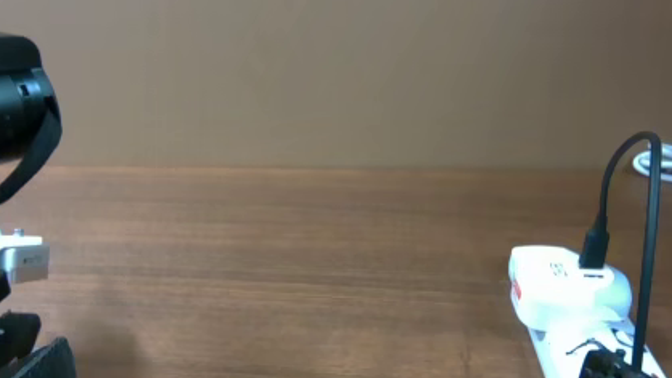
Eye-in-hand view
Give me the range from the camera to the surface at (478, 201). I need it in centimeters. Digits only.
55.9
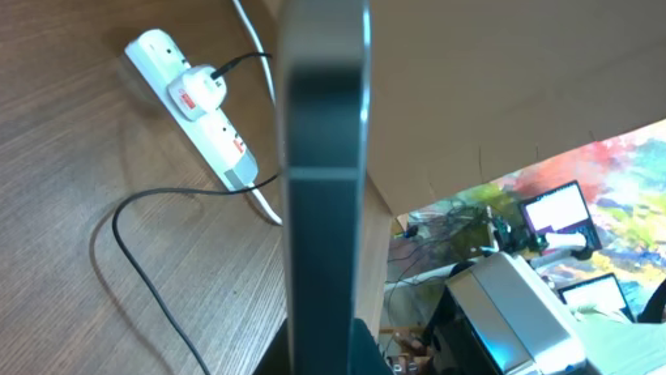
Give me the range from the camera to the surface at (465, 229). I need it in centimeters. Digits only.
235.6
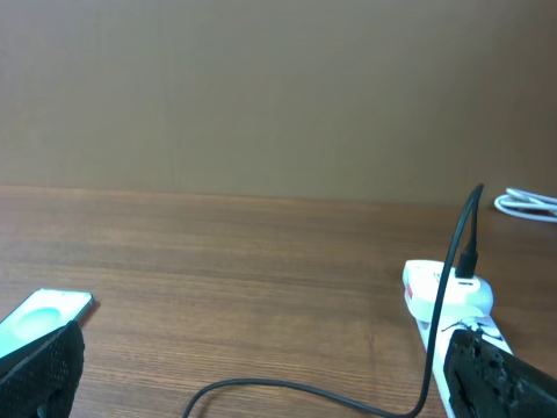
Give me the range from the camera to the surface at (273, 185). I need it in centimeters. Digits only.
63.8
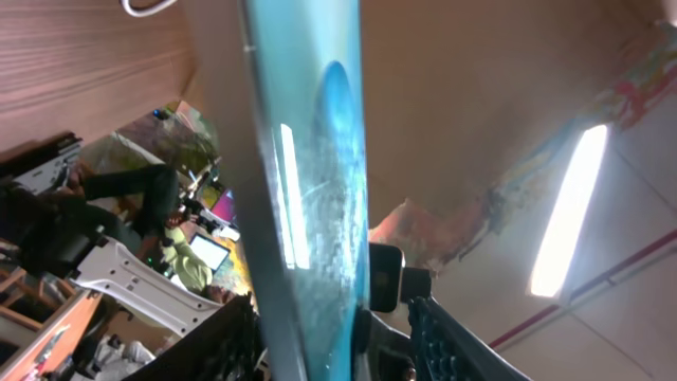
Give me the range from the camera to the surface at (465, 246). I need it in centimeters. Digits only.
263.5
